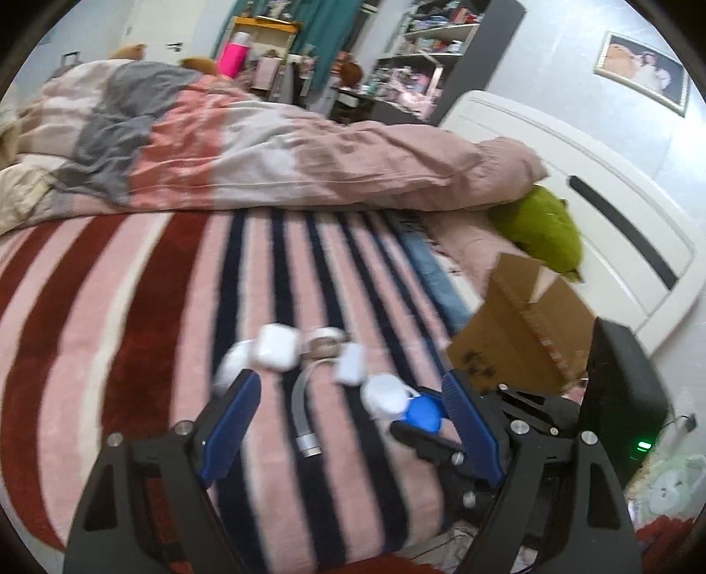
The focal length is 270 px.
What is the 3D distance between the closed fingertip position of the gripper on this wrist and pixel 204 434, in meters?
0.079

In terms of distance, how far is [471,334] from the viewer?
0.335m

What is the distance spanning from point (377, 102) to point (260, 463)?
1.571 meters

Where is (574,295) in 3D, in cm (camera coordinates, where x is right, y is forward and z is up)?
(33.5, 30.7, 0.5)

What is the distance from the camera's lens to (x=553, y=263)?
62.0cm

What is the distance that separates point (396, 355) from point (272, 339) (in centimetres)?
15.9

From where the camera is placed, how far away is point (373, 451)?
0.236 metres

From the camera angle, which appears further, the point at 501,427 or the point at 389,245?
the point at 389,245

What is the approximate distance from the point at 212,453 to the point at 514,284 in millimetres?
391

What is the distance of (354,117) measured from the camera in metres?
1.511

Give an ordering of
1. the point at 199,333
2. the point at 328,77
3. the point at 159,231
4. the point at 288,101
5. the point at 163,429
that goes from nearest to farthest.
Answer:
the point at 163,429, the point at 199,333, the point at 159,231, the point at 288,101, the point at 328,77

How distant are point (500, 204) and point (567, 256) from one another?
0.844ft

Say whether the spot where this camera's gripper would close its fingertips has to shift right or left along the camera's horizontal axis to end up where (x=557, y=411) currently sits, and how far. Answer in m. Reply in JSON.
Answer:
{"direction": "right", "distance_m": 0.149}

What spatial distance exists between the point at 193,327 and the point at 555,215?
0.880 m

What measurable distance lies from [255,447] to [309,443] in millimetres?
51

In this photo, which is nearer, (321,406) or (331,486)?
(331,486)

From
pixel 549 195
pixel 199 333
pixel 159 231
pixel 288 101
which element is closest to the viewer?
pixel 199 333

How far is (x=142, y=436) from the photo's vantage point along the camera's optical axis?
15.2cm

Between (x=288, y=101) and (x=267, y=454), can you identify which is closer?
(x=267, y=454)

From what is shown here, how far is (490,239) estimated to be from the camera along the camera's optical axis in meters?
0.630

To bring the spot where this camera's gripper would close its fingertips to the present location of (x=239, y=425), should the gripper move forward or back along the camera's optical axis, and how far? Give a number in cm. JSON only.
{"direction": "back", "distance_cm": 4.3}

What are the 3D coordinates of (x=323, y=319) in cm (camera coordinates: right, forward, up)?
(-3.6, 34.1, -2.5)

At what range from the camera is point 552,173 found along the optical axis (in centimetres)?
72.1

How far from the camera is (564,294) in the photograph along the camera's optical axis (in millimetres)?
323

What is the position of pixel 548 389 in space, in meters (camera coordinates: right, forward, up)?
(0.196, 0.208, -0.090)

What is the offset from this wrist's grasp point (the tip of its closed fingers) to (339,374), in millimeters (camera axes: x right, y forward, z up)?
(-13, 151, -46)

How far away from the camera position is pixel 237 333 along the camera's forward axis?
0.898 feet
